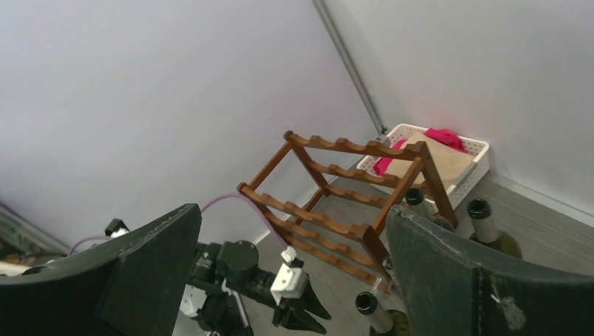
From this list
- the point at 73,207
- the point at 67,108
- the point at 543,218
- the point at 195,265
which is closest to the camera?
the point at 195,265

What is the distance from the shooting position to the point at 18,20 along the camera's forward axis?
0.707 meters

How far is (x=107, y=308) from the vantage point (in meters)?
0.076

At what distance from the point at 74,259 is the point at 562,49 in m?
0.634

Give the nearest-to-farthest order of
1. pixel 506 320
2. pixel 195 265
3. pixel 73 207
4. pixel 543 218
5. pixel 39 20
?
pixel 506 320 → pixel 195 265 → pixel 543 218 → pixel 39 20 → pixel 73 207

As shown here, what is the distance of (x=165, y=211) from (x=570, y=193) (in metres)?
1.041

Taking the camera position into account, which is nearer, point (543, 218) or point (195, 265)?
point (195, 265)

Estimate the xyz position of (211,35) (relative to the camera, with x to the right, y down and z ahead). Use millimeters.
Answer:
(-232, -360, 867)

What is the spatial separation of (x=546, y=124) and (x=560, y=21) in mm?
204

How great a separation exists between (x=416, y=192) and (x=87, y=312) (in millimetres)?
498

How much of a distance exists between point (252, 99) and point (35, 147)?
1.904ft

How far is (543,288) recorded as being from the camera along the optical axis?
0.177 feet

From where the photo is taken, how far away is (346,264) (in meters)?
0.805

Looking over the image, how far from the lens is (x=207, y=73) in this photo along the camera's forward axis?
901 millimetres

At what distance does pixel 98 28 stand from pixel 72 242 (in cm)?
60.9

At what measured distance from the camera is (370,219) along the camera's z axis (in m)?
0.900

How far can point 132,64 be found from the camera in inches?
32.38

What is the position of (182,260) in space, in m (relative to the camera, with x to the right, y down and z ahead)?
(-0.045, 0.036, 0.126)

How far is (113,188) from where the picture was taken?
36.20 inches

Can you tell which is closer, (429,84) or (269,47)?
(429,84)

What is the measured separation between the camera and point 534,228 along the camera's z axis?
2.159ft

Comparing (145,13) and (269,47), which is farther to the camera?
(269,47)

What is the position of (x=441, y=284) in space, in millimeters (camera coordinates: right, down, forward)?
(41, 33, 92)
